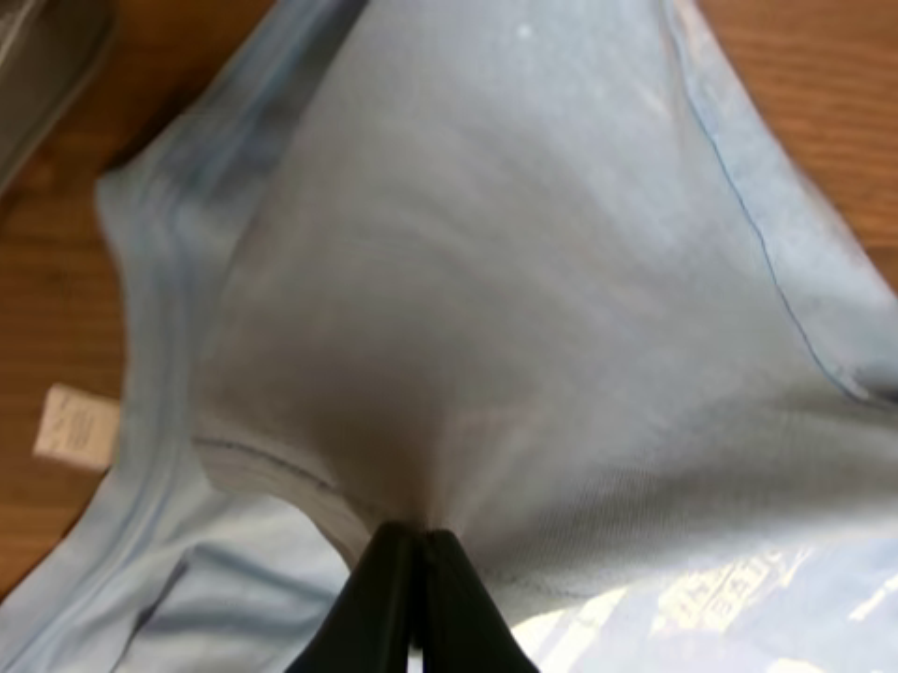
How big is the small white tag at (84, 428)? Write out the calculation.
Actual size: about 2.4 cm
Opposite edges: (42, 418), (115, 436)
Size in the image = sqrt((115 - 42)^2 + (436 - 418)^2) = 75 px
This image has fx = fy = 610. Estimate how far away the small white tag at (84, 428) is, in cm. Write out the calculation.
Depth = focal length * actual size / size in the image = 610 * 2.4 / 75 = 19.5 cm
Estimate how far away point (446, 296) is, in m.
0.19
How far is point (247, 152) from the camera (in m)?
0.17
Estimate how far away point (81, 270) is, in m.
0.18
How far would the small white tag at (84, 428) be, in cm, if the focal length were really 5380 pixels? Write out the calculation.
Depth = focal length * actual size / size in the image = 5380 * 2.4 / 75 = 172.2 cm
